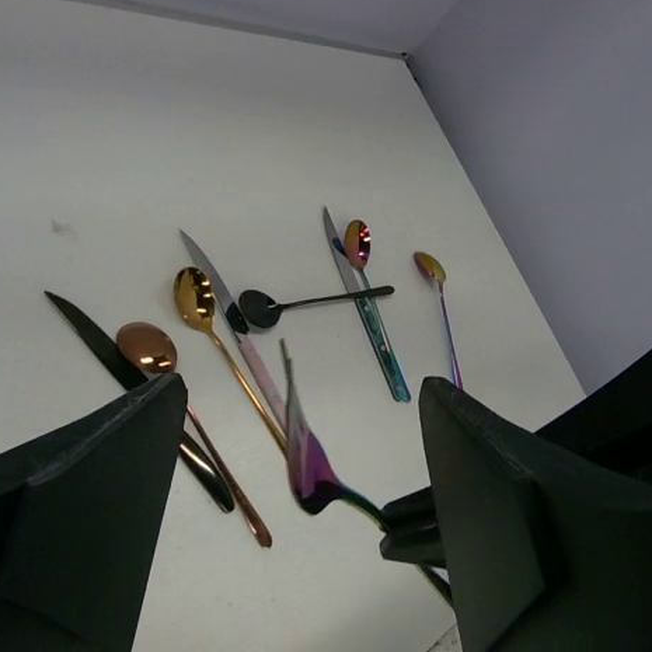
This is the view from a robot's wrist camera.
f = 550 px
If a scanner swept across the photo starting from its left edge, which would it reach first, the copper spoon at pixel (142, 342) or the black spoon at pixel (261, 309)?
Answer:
The copper spoon.
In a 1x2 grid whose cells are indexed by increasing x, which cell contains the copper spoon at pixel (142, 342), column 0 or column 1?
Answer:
Column 0.
